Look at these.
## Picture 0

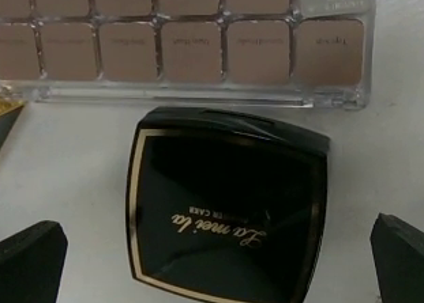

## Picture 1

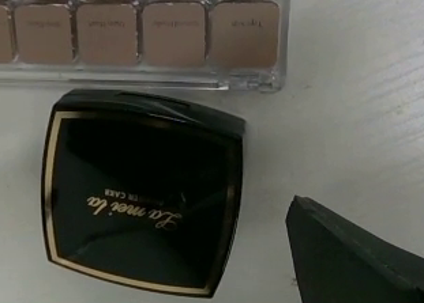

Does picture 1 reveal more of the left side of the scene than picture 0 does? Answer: no
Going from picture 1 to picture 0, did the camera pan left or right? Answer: left
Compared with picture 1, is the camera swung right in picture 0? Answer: no
